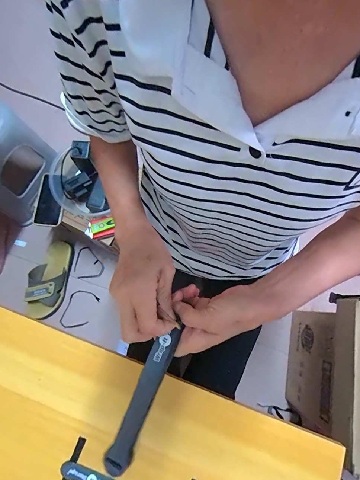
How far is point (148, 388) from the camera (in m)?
0.276
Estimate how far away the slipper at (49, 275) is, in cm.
86.8
